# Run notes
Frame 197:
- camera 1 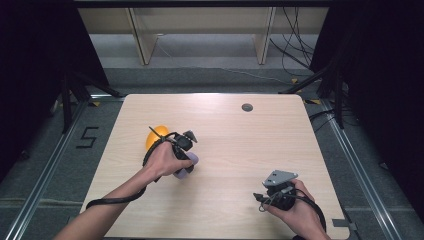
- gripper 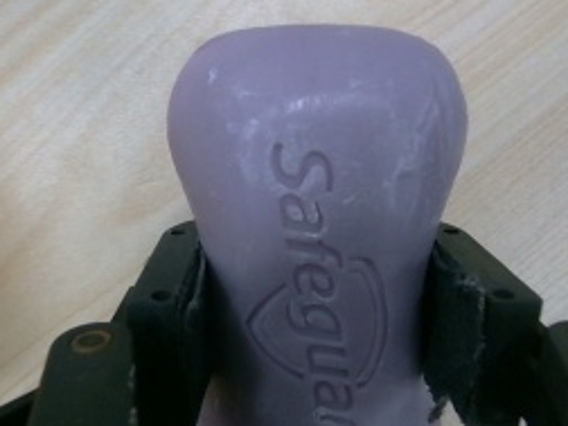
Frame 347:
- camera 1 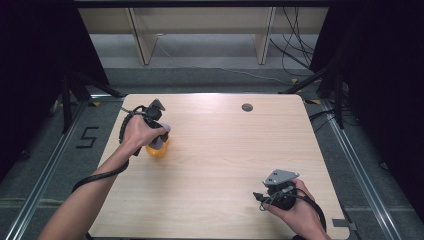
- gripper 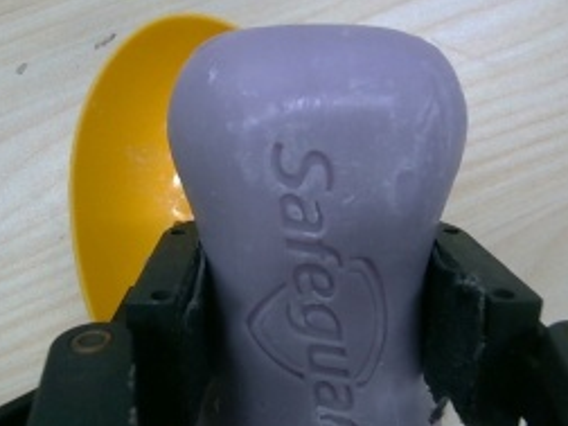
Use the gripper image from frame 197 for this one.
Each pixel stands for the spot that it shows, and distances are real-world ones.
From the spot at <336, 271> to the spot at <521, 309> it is 2.7 cm.
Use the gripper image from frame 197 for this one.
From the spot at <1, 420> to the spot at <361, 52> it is 7.2 cm.
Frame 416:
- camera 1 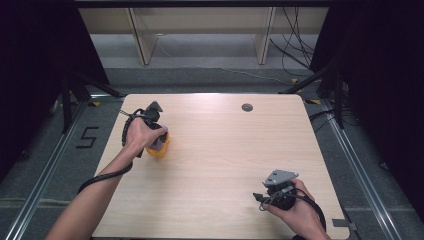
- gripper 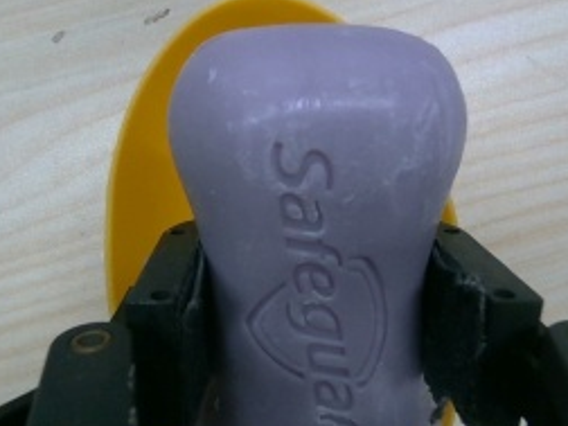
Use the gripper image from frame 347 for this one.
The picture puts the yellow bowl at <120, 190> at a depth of 13.9 cm.
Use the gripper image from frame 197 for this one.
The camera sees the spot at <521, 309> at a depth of 7.0 cm.
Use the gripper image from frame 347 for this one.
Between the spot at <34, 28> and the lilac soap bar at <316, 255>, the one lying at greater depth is the spot at <34, 28>.
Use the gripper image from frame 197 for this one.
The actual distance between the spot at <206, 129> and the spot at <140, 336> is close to 3.2 cm.
